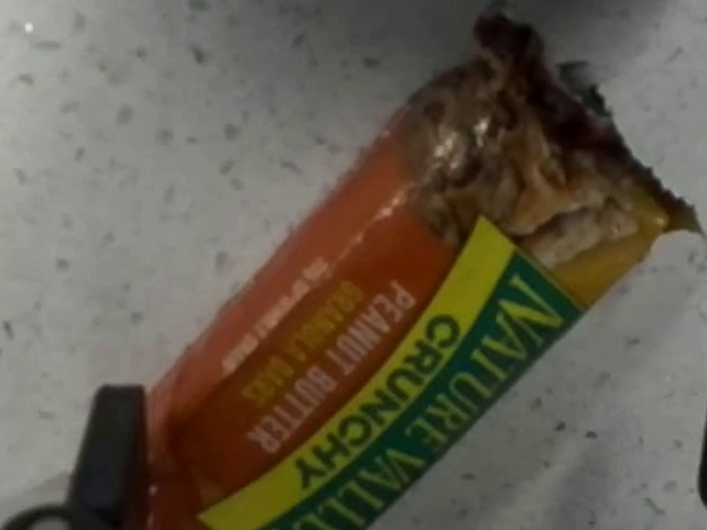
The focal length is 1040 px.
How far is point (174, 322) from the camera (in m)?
0.18
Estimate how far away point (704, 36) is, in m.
0.18
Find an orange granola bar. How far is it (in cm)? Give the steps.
Position in the image: (294, 359)
Edges: (292, 230), (470, 425)
Apparent size = √((470 − 292)² + (425 − 230)²) = 264 px
True size ≈ 4.3 cm
Distance = focal length × true size / apparent size = 1040 × 4.3 / 264 = 16.9 cm
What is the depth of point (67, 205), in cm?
17.6
